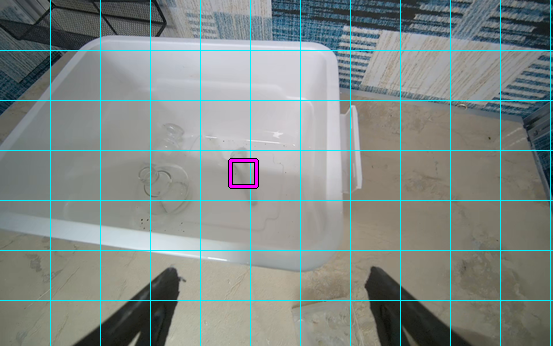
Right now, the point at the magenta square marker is 27.2 cm from the gripper tips.
